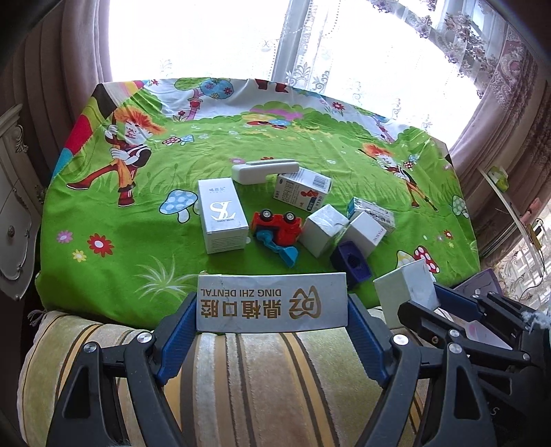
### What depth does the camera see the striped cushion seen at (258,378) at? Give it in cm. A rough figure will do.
The depth is 11 cm.

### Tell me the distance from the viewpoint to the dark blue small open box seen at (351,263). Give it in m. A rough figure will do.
That's 0.23 m.

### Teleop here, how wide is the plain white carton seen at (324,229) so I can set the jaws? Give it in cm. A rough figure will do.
I'd estimate 4 cm.

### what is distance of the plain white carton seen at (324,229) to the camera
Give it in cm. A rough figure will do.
It's about 21 cm away.

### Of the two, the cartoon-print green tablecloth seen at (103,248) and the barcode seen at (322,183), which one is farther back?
Probably the barcode.

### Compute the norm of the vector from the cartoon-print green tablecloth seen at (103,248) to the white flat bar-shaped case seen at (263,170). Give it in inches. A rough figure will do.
~9 in

